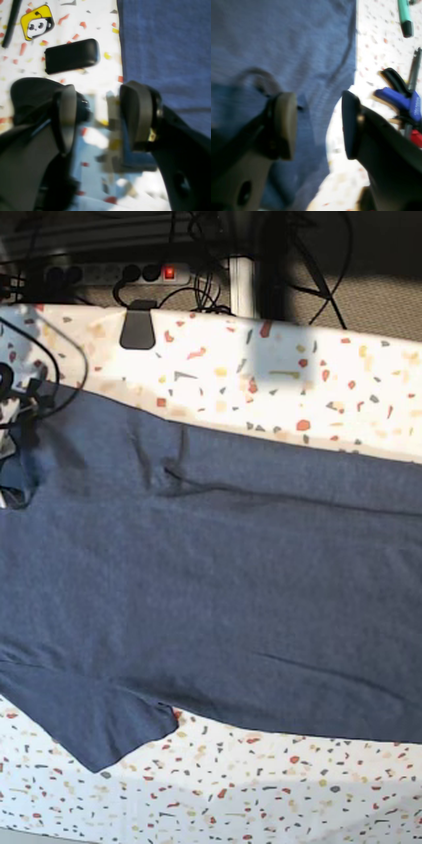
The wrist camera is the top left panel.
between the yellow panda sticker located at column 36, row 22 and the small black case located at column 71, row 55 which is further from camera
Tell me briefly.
the yellow panda sticker
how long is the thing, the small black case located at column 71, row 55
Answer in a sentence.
It's 7.5 cm long.
